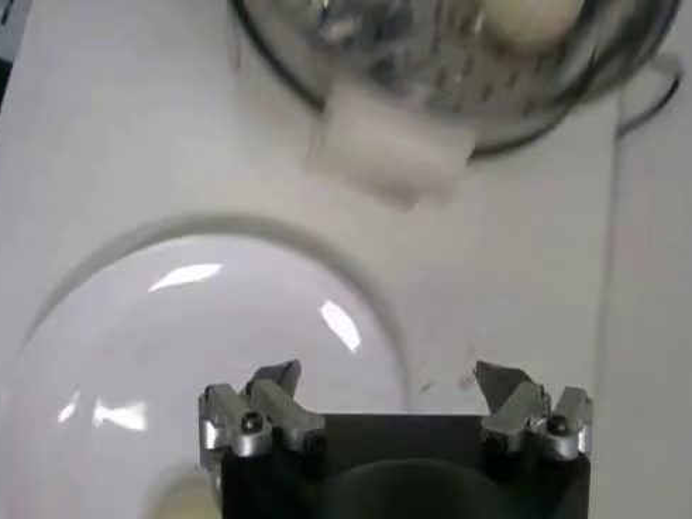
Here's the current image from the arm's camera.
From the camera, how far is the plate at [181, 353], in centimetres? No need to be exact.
The camera is 40 centimetres from the plate at [181, 353].
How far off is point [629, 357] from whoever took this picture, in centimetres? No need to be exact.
About 44 centimetres from the camera.
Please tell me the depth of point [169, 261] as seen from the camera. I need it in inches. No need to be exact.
15 inches from the camera.
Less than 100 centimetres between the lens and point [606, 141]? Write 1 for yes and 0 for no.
1
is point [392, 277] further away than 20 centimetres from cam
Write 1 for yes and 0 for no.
1
